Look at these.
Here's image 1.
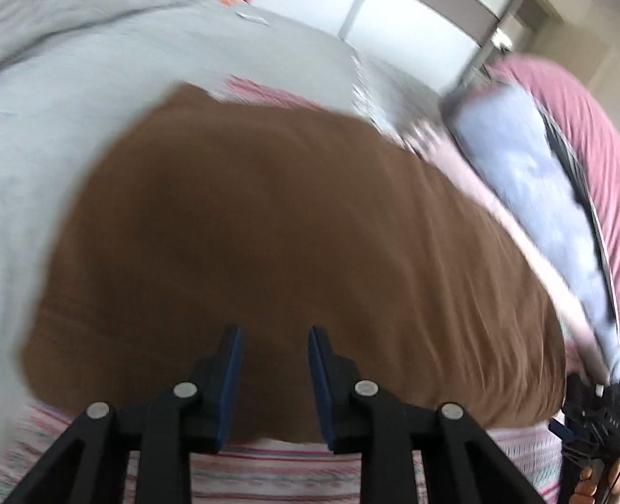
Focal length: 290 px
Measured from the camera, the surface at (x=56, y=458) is 4 cm away.
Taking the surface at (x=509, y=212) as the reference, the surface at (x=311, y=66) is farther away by 13 cm.
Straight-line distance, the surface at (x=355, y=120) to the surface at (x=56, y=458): 38 cm.
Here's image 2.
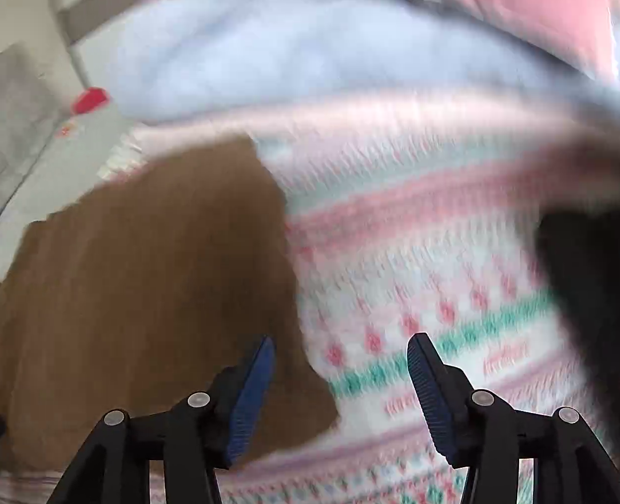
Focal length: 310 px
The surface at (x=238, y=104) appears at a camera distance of 36 cm.
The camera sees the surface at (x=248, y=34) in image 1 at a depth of 59 cm.
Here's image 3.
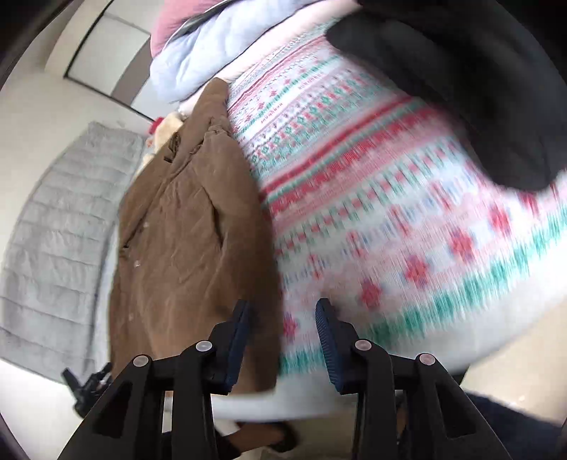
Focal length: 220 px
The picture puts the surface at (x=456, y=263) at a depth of 9 cm.
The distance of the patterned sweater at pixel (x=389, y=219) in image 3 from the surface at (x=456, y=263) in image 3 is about 5 cm.
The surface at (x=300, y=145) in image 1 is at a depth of 24 cm.
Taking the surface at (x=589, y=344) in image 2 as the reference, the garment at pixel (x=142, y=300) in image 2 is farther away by 8 cm.
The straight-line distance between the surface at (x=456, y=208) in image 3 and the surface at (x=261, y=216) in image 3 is 15 cm.
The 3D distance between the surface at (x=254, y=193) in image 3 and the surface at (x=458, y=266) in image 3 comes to 18 cm.
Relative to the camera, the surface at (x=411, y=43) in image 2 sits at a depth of 28 cm.
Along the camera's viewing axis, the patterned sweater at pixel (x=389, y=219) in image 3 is 12 cm out.
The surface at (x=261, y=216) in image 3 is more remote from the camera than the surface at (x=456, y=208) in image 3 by 10 cm.
